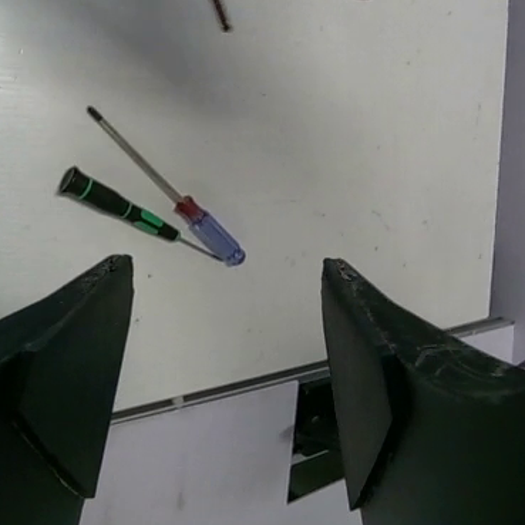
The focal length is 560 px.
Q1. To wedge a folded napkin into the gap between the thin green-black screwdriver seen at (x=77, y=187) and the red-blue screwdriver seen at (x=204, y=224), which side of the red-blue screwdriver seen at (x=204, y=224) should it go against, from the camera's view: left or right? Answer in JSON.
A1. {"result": "left"}

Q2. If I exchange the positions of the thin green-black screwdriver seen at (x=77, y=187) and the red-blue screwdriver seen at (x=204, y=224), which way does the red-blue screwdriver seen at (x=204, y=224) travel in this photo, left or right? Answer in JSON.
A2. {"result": "left"}

